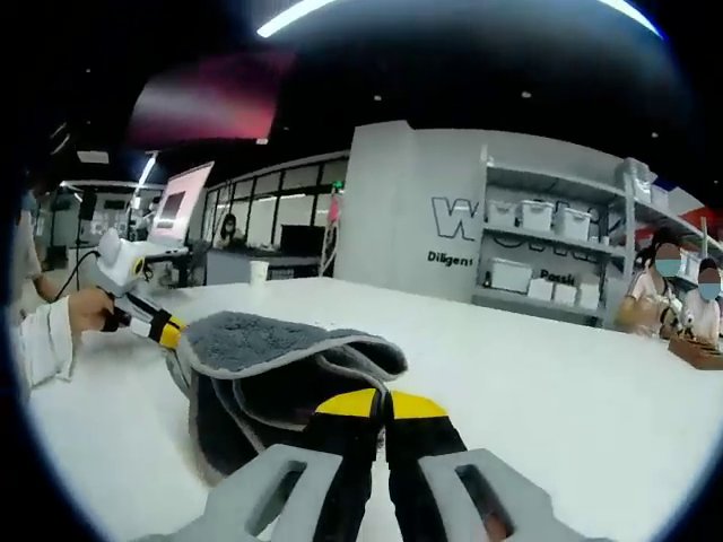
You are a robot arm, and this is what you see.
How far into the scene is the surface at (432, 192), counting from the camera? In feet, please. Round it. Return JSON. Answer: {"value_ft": 8}
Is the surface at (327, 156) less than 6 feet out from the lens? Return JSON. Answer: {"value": false}
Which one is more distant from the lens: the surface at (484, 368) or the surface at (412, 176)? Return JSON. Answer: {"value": "surface at (412, 176)"}
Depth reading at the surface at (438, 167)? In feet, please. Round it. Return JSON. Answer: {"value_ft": 8}
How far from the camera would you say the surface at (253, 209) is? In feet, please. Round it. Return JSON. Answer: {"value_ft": 15}
